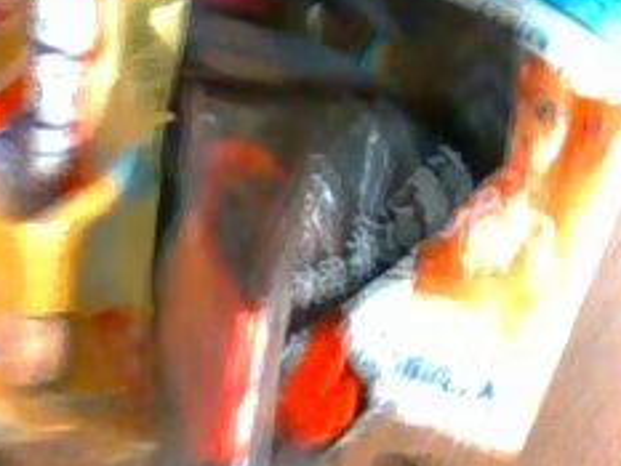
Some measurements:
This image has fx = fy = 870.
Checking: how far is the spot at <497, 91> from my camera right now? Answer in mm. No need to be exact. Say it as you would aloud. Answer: One hundred ninety-seven millimetres
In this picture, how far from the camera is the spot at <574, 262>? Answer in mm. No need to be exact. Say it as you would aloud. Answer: Two hundred millimetres
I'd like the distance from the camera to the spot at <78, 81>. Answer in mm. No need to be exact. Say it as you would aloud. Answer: One hundred seventy-seven millimetres
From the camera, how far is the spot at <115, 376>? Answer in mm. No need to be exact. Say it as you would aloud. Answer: One hundred eighty-three millimetres
